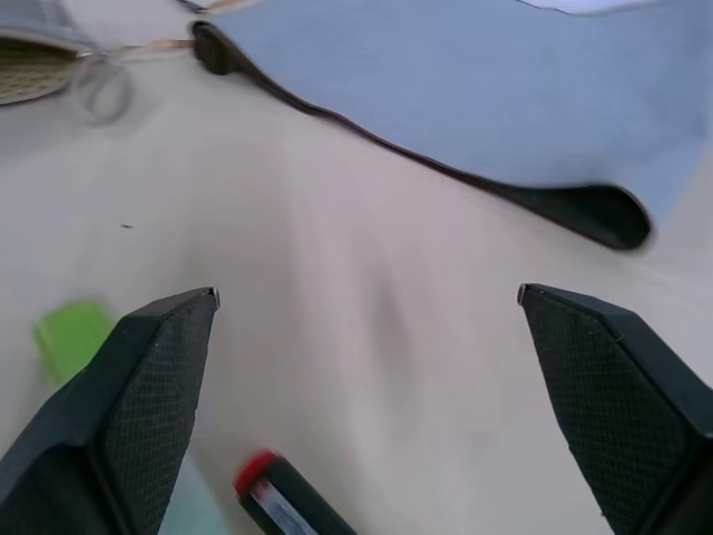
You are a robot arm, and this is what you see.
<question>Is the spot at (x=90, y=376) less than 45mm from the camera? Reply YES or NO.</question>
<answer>NO</answer>
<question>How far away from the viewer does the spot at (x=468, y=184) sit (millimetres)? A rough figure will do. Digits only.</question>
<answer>262</answer>
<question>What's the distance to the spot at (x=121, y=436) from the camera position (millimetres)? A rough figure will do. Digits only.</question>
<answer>59</answer>
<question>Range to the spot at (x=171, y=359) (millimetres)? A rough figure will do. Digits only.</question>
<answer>74</answer>
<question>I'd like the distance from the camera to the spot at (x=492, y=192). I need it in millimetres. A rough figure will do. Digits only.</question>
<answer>260</answer>
